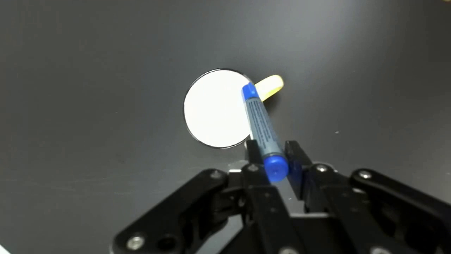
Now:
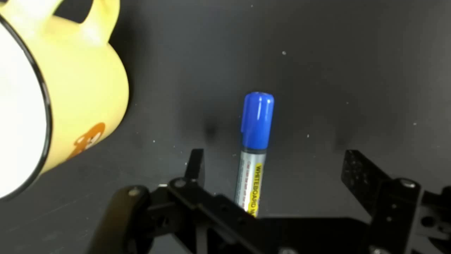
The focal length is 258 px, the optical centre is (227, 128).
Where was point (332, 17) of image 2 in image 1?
[360, 124]
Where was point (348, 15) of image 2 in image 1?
[367, 126]
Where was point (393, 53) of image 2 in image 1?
[384, 149]
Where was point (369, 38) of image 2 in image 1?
[374, 139]
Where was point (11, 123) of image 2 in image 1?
[240, 123]
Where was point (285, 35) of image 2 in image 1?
[336, 124]
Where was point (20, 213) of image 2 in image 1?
[172, 163]
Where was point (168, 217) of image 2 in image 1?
on the gripper
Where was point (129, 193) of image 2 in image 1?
on the gripper
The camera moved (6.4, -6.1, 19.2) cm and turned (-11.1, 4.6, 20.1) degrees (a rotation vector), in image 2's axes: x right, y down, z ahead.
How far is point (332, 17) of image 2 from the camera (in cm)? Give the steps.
Match in image 1: (360, 124)
Lens distortion: small
With the camera's turn undone = (360, 124) rotated by (11.1, -4.6, -20.1) degrees = (322, 33)
Disparity in y = 33 − 17 = 16 px
Pixels from centre = 33 − 128 = -95 px
Depth = (focal length × move down − pixels from centre × move ahead) ÷ disparity = (258 × (-6.1) − (-95) × 19.2) ÷ 16 = (-1573.8 − (-1824)) ÷ 16 = 250.2 ÷ 16 = 15.6 cm
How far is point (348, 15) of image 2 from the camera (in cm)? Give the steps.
Match in image 1: (367, 126)
Lens distortion: small
With the camera's turn undone = (367, 126) rotated by (11.1, -4.6, -20.1) degrees = (329, 32)
Disparity in x = 329 − 348 = -19 px
Pixels from centre = 329 − 227 = 102 px
Depth = (focal length × move right − pixels from centre × move ahead) ÷ disparity = (258 × 6.4 − 102 × 19.2) ÷ (-19) = (1651.2 − 1958.4) ÷ (-19) = -307.2 ÷ (-19) = 16.2 cm
